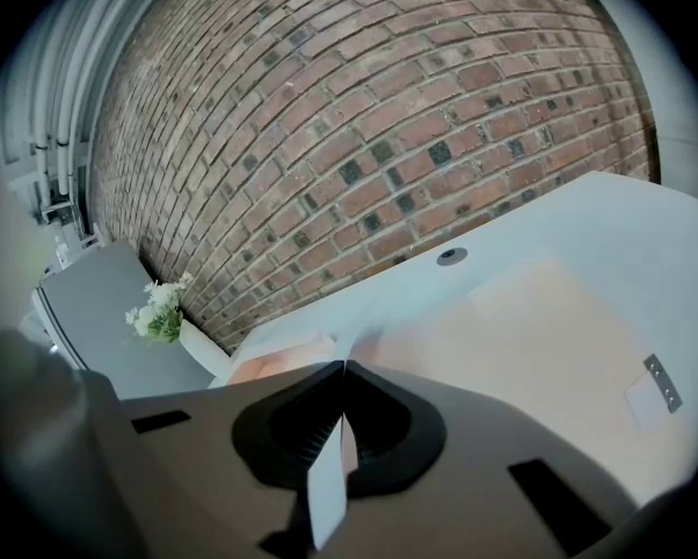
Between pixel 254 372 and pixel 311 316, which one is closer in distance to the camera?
pixel 254 372

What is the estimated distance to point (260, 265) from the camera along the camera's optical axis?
0.502 meters

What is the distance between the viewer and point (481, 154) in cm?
26.9

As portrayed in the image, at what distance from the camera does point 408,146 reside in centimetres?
29.5

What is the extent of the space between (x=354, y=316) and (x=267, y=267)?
0.323 meters

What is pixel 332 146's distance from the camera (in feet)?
1.042

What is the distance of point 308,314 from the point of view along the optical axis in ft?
1.528

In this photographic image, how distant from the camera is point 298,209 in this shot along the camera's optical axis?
0.399m

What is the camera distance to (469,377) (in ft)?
0.432

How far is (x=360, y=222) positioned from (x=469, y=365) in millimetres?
345

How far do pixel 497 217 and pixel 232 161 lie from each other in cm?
67.3

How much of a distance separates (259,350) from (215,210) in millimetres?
441

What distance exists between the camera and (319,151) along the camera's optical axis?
325 mm

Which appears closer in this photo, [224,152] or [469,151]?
[469,151]

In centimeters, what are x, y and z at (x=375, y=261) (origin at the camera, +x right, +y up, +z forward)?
(6.6, 4.5, 43.6)

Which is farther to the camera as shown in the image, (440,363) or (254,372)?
(254,372)

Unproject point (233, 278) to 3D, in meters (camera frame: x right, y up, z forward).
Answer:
(-0.409, 0.001, 0.553)

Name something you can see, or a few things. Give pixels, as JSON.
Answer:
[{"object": "paper", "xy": [327, 496]}]
